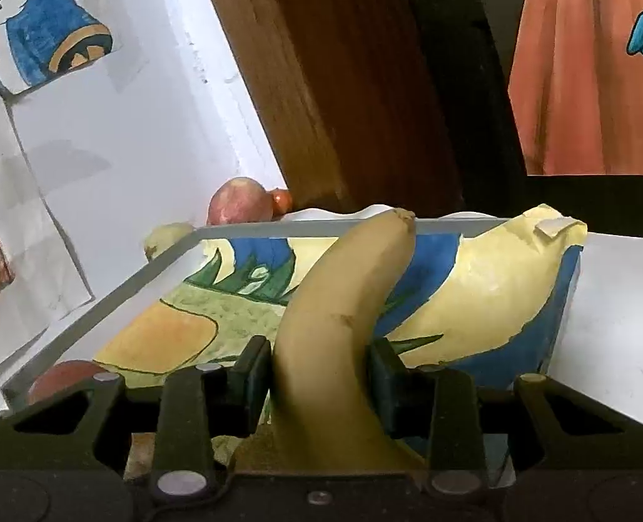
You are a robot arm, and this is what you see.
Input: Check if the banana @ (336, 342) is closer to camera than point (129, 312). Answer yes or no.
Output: yes
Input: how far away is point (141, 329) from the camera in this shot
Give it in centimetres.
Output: 38.8 centimetres or so.
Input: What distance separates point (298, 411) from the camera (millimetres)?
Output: Around 116 millimetres.
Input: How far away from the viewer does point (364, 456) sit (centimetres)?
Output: About 10.6 centimetres from the camera.
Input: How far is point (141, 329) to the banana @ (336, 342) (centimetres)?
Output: About 30.8 centimetres apart.
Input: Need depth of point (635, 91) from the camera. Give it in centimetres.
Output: Maybe 40.6 centimetres.
